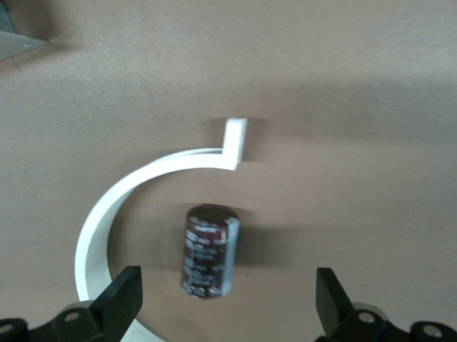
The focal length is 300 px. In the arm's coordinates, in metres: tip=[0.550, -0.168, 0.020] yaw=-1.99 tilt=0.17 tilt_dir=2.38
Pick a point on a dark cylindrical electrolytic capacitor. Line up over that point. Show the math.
Dark cylindrical electrolytic capacitor: pixel (208, 251)
Going straight down, the gripper lands at: (229, 279)
Gap right in the image ~ -0.009 m
Gap up in the image ~ 0.021 m
Image right, in the arm's axes = (cos(yaw), sin(yaw)) = (cos(-1.99), sin(-1.99)) = (-0.407, -0.913)
Image up, in the arm's axes = (-sin(yaw), cos(yaw)) = (0.913, -0.407)
Move = gap right * image right + gap up * image up = -0.009 * (-0.407, -0.913) + 0.021 * (0.913, -0.407) = (0.023, 0.000) m
New position = tip + move = (0.550, -0.168) + (0.023, 0.000) = (0.573, -0.168) m
Distance to move = sqrt(0.023**2 + 0.000**2) = 0.023 m
Lined up already (within 0.02 m)? 0.023 >= 0.02, so no
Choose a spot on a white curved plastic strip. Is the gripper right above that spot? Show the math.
White curved plastic strip: pixel (99, 214)
Going straight down, the gripper lands at: (229, 279)
Gap right in the image ~ -0.069 m
Gap up in the image ~ 0.040 m
Image right, in the arm's axes = (cos(yaw), sin(yaw)) = (cos(-1.99), sin(-1.99)) = (-0.407, -0.913)
Image up, in the arm's axes = (-sin(yaw), cos(yaw)) = (0.913, -0.407)
Move = gap right * image right + gap up * image up = -0.069 * (-0.407, -0.913) + 0.040 * (0.913, -0.407) = (0.065, 0.047) m
New position = tip + move = (0.550, -0.168) + (0.065, 0.047) = (0.615, -0.121) m
Distance to move = sqrt(0.065**2 + 0.047**2) = 0.080 m
Lined up (within 0.02 m)? 0.080 >= 0.02, so no
